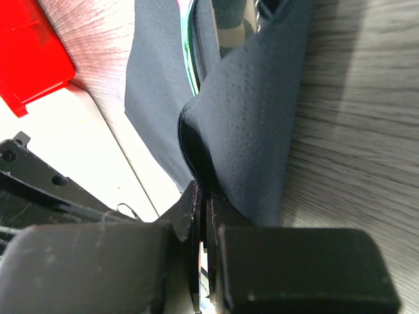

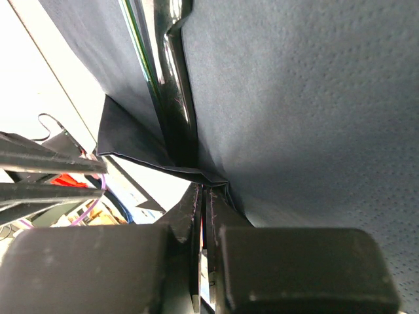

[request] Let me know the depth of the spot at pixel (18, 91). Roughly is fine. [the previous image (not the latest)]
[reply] Looks like 10 in.
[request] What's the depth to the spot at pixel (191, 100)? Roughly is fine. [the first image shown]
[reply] Its depth is about 4 in.
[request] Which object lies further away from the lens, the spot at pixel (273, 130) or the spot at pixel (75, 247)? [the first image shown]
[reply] The spot at pixel (273, 130), I'd say.
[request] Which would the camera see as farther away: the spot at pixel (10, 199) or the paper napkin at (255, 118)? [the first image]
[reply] Farther: the spot at pixel (10, 199)
